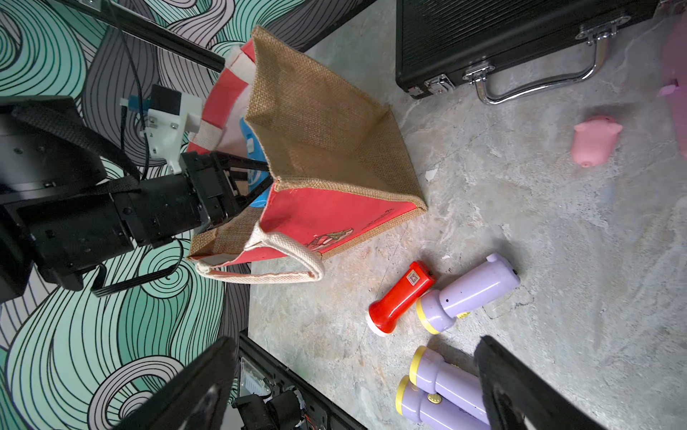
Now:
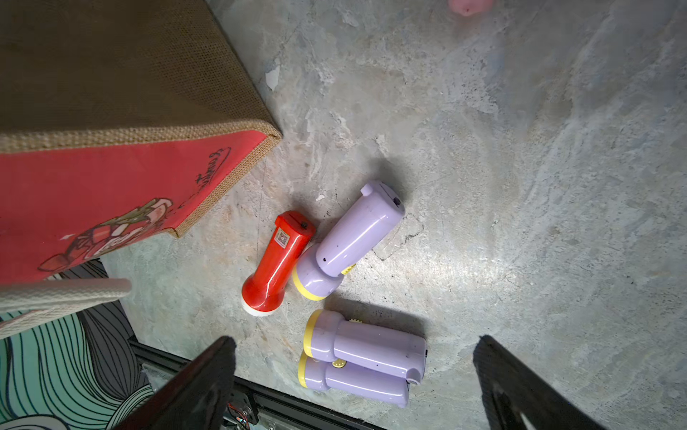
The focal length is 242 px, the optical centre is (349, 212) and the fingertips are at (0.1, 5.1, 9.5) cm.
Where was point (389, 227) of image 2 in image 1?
[506, 291]
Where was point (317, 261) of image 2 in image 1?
[440, 300]
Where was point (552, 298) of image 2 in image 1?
[666, 397]
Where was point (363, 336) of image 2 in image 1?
[463, 378]
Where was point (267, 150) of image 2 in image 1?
[413, 216]
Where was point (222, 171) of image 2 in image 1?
[377, 222]
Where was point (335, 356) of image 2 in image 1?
[435, 390]
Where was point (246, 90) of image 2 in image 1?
[411, 178]
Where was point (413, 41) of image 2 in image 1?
[541, 171]
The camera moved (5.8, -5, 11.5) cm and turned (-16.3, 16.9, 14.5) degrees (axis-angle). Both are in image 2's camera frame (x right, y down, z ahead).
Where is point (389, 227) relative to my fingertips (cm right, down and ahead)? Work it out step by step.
Match in image 1: (506, 291)
Lens distortion: small, but non-square pixels can throw off triangulation
Depth ≈ 19.1 cm
Right of the camera = (x - centre x) × depth / focal length = (389 - 349) × 19.1 / 242 = 3.2 cm
Down from the camera = (y - centre y) × depth / focal length = (227 - 212) × 19.1 / 242 = 1.2 cm
Offset = (right, down, depth) - fingertips = (3.2, 1.2, 19.1) - (0.1, 5.1, 9.5) = (3.1, -3.9, 9.6) cm
Between the fingers? no
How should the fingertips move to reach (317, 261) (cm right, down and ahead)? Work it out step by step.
Match in image 1: (440, 300)
Lens distortion: small
Corrected for the turn = (440, 300) rotated by (16.3, -16.9, -14.5) degrees = (371, 211)
Disparity in x = 371 - 317 = 54 px
Pixels from centre = 371 - 349 = 22 px
Depth = (focal length × move right - pixels from centre × move ahead) / disparity = (242 × 5.8 - 22 × 11.5) / 54 = (1403.6 - 253) / 54 = 1150.6 / 54 = 21.3 cm
Right of the camera ≈ -2.8 cm
Down from the camera ≈ 4.0 cm
Offset = (right, down, depth) - fingertips = (-2.8, 4.0, 21.3) - (0.1, 5.1, 9.5) = (-2.9, -1.1, 11.8) cm
Between the fingers? no
